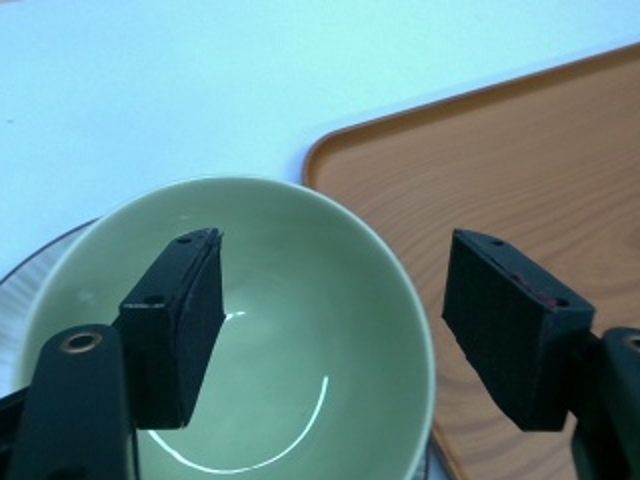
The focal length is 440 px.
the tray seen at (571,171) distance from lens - 27 cm
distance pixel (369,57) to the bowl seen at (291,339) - 20 cm
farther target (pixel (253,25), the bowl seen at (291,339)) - Pixel (253,25)
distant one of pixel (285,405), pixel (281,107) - Pixel (281,107)
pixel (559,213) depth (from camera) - 26 cm
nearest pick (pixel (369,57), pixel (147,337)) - Pixel (147,337)
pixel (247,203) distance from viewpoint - 16 cm
